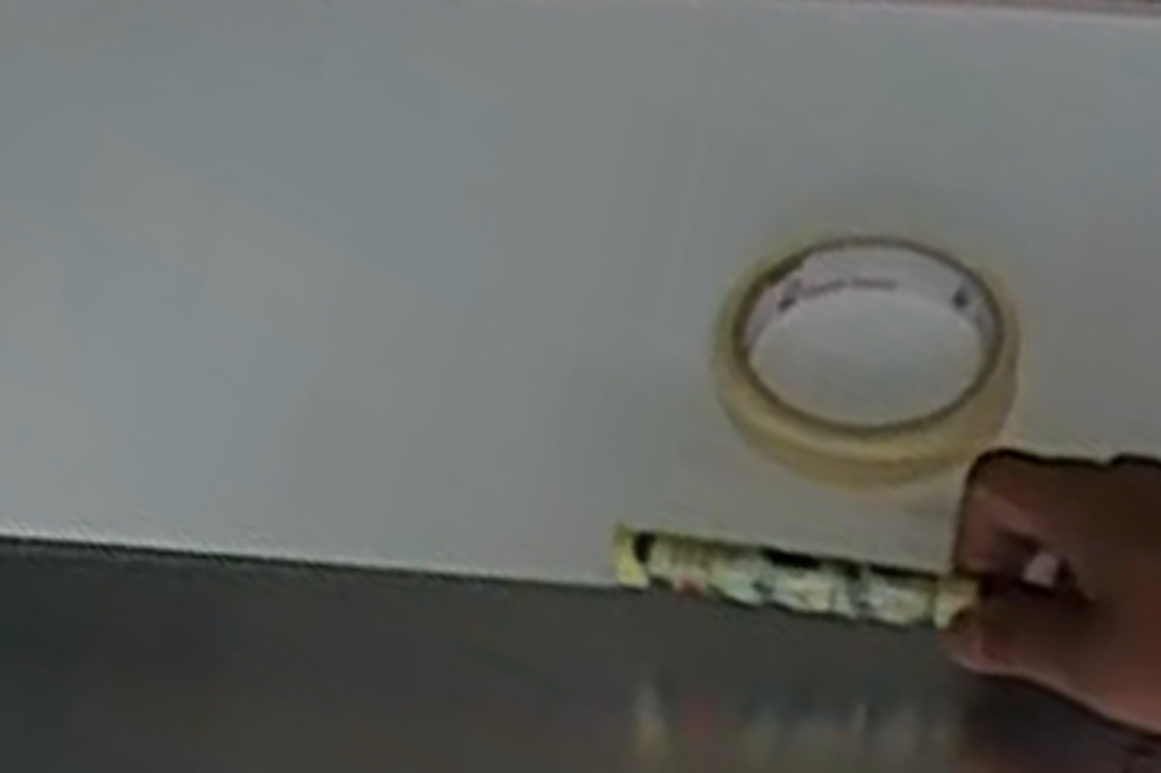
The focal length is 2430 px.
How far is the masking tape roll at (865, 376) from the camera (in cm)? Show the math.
Edge pixels: (712, 359), (1016, 359)
Actual span ≈ 9.4 cm
Span in pixels = 1016 - 712 = 304 px
Distance = focal length · actual span / span in pixels = 2430 · 9.4 / 304 = 75.1 cm
